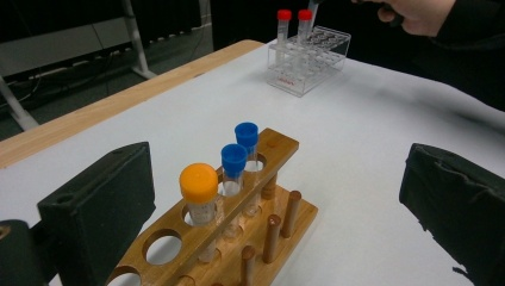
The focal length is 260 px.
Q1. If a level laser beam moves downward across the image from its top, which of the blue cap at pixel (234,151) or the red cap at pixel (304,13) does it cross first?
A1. the red cap

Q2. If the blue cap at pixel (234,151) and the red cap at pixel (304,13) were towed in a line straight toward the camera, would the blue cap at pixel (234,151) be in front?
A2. yes

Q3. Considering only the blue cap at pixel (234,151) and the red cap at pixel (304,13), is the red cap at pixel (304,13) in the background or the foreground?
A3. the background

